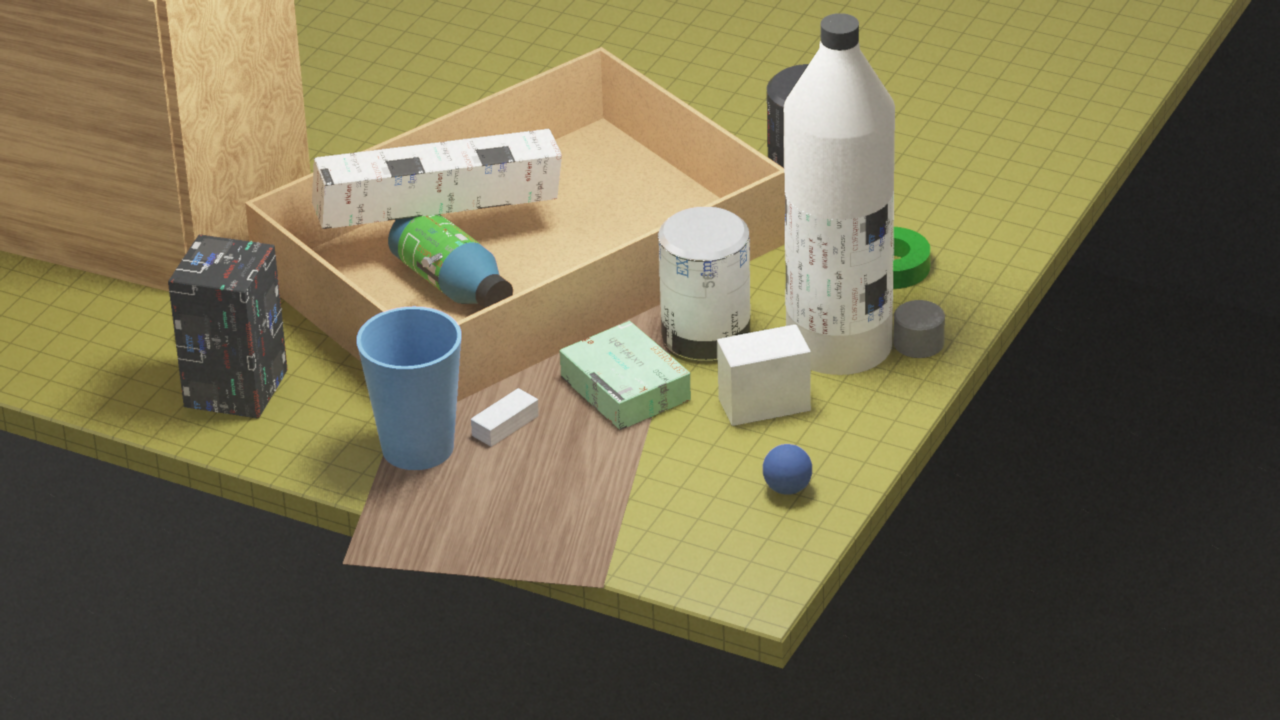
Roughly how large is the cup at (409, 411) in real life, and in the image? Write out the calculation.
True size ≈ 12.9 cm
Edge pixels: (409, 307), (409, 469)
Apparent size = 469 − 307 = 162 px
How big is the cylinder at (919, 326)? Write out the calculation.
True size ≈ 4.8 cm
Edge pixels: (919, 300), (919, 357)
Apparent size = 357 − 300 = 57 px
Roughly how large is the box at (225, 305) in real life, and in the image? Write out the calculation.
True size ≈ 14.6 cm
Edge pixels: (218, 237), (237, 414)
Apparent size = √((237 − 218)² + (414 − 237)²) = 178 px
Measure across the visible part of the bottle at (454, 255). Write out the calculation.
True size ≈ 5.1 cm
Edge pixels: (433, 285), (469, 236)
Apparent size = √((469 − 433)² + (285 − 236)²) = 61 px
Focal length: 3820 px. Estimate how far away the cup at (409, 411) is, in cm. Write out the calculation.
Distance = focal length × true size ÷ apparent size = 3820 × 12.9 ÷ 162 = 304.2 cm
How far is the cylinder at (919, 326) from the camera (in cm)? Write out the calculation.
Distance = focal length × true size ÷ apparent size = 3820 × 4.8 ÷ 57 = 321.7 cm
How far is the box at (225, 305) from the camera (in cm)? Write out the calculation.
Distance = focal length × true size ÷ apparent size = 3820 × 14.6 ÷ 178 = 313.3 cm
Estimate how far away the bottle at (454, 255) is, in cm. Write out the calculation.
Distance = focal length × true size ÷ apparent size = 3820 × 5.1 ÷ 61 = 319.4 cm
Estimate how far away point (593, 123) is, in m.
3.444
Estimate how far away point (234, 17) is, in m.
3.194
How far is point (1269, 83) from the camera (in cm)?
451.2
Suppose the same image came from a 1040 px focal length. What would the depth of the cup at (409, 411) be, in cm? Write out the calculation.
Distance = focal length × true size ÷ apparent size = 1040 × 12.9 ÷ 162 = 82.8 cm
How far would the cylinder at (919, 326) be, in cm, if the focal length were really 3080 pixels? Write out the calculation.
Distance = focal length × true size ÷ apparent size = 3080 × 4.8 ÷ 57 = 259.4 cm
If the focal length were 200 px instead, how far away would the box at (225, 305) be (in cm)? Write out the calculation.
Distance = focal length × true size ÷ apparent size = 200 × 14.6 ÷ 178 = 16.4 cm
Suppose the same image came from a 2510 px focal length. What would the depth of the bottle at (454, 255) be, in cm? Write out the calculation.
Distance = focal length × true size ÷ apparent size = 2510 × 5.1 ÷ 61 = 209.9 cm
